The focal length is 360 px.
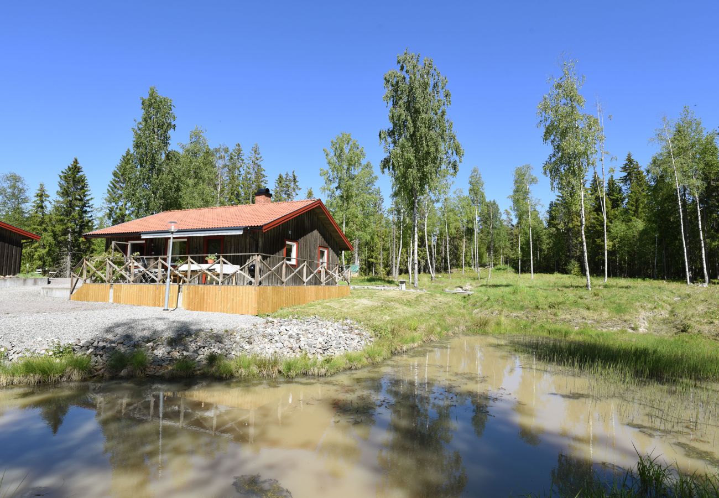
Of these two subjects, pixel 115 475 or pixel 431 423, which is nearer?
pixel 115 475

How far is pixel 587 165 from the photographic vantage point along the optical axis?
2462 centimetres

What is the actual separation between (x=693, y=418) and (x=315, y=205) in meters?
16.2

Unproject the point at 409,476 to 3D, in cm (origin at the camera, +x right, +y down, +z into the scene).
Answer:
(65, 299, 470)

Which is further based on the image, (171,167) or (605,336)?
(171,167)

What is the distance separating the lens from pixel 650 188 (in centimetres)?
3688

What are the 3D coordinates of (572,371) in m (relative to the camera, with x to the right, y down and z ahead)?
(5.78, 3.32, 9.66)

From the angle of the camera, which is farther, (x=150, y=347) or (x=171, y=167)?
(x=171, y=167)

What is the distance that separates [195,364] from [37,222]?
4690 centimetres

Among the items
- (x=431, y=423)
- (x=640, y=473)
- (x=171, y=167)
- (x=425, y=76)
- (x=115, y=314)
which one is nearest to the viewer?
(x=640, y=473)

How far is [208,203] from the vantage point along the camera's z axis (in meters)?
33.9

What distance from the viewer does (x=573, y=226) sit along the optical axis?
1855 inches

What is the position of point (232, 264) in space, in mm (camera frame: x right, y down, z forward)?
(-5332, 659, 14898)

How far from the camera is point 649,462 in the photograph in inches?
189

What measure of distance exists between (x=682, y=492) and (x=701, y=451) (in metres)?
2.07

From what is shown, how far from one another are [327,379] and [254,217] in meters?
10.4

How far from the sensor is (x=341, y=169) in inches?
1328

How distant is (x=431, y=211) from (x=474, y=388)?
3304cm

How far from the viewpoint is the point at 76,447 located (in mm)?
5168

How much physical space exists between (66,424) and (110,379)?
95.2 inches

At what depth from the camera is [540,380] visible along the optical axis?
8992 mm

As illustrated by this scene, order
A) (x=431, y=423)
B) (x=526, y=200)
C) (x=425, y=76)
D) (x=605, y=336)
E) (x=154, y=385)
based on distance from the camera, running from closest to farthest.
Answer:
(x=431, y=423), (x=154, y=385), (x=605, y=336), (x=425, y=76), (x=526, y=200)

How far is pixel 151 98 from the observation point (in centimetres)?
3027
